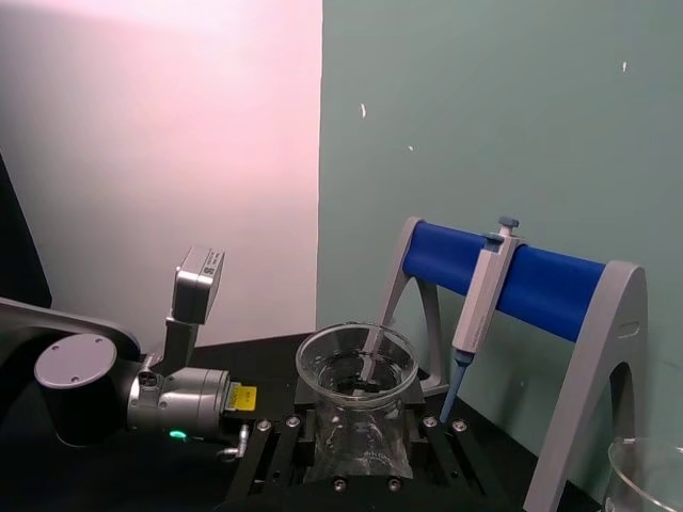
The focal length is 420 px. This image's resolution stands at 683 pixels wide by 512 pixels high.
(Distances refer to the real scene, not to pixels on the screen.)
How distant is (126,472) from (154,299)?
614 mm

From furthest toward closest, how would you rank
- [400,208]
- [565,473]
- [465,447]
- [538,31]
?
[400,208] > [538,31] > [565,473] > [465,447]

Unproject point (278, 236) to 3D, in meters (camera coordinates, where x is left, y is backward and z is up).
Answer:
(0.156, -1.078, 0.051)

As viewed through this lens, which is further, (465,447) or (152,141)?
(152,141)

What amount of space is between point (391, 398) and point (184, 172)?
93.0cm

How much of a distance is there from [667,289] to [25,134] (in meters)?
1.077

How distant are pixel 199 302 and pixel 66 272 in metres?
0.832

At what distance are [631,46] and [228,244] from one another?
865mm

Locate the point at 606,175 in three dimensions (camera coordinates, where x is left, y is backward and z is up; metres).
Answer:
(-0.269, -0.418, 0.081)

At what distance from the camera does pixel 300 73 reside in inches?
39.48

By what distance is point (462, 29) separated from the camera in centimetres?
59.3

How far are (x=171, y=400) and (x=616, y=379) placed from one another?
376 millimetres

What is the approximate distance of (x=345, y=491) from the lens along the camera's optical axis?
108mm

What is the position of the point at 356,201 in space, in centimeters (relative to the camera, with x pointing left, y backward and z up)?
(-3.9, -91.0, 11.9)

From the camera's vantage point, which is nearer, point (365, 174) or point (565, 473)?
point (565, 473)

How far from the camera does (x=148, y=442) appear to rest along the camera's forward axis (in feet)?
1.641

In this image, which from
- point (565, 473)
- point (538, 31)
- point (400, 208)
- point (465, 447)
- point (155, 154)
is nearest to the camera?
point (465, 447)

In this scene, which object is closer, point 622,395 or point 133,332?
point 622,395

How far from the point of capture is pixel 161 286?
1.009 metres

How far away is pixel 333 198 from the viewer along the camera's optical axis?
1.020 m

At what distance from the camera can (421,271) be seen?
0.532 metres

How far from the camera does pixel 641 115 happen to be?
38.6 cm

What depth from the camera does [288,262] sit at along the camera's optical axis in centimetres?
110.6
